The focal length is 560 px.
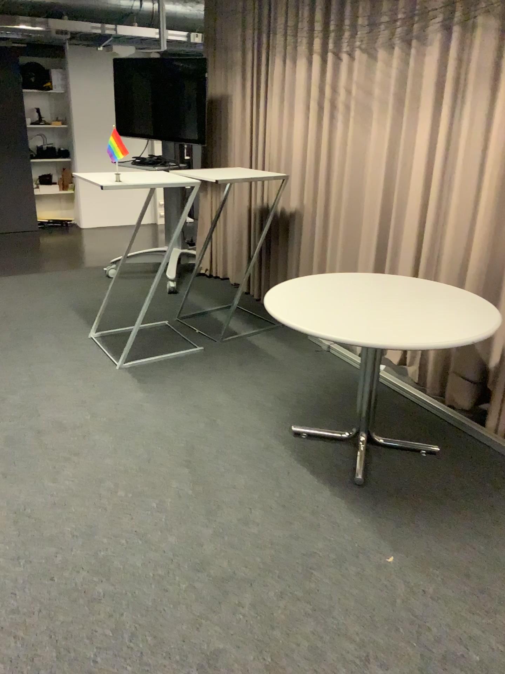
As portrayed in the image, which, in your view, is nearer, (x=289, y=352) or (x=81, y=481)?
(x=81, y=481)

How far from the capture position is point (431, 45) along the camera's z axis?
9.21 ft

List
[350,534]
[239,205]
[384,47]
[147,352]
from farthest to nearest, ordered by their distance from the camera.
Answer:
[239,205] > [147,352] > [384,47] > [350,534]

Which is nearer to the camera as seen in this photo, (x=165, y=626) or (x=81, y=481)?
(x=165, y=626)

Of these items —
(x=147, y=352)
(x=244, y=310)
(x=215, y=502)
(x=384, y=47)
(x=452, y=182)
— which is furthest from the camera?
(x=244, y=310)

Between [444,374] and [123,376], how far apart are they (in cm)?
184

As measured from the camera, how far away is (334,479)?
8.02 ft

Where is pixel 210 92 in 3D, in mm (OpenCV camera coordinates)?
(-358, -2071, 4906)

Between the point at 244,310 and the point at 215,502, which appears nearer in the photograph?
the point at 215,502

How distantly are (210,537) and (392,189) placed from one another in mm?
2140

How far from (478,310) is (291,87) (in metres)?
2.32

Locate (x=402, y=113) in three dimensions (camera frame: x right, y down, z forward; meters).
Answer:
(0.82, -1.17, 3.05)

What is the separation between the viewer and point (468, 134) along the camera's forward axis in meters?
2.71

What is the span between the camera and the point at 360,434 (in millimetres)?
2613

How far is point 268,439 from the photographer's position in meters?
2.74

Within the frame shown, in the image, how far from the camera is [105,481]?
238 centimetres

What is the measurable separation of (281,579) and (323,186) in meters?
2.60

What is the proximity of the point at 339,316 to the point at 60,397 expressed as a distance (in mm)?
1656

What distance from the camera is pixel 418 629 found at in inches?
68.4

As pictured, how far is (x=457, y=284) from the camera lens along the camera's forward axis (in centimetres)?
293

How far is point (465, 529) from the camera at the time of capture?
216 cm

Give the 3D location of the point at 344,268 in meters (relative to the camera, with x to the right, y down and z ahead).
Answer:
(0.60, -0.39, 3.64)

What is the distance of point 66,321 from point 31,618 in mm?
2693
